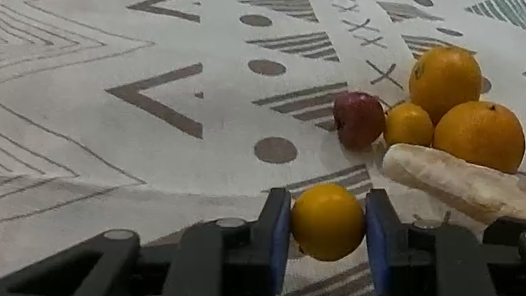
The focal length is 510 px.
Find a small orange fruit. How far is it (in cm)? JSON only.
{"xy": [410, 124], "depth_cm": 22.5}
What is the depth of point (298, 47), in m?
0.274
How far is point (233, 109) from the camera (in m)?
0.225
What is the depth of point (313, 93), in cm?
24.3
